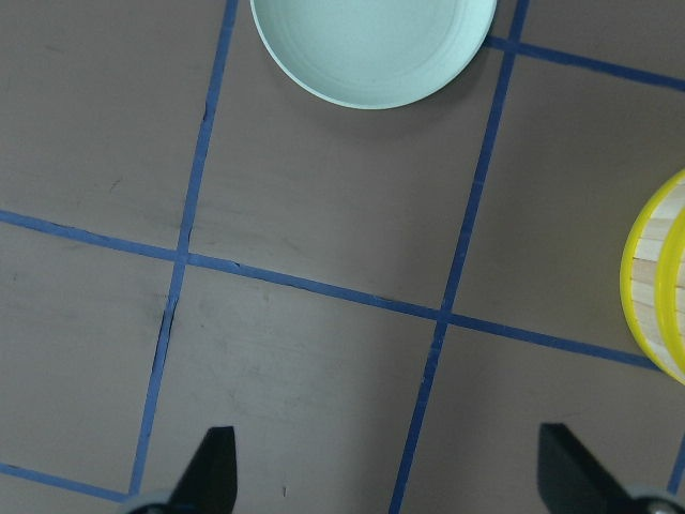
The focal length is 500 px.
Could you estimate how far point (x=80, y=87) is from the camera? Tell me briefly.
Around 43.5 centimetres.

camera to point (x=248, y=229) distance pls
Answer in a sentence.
I'd say 44.0 centimetres.

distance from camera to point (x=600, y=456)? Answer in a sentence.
The depth is 44.8 centimetres.

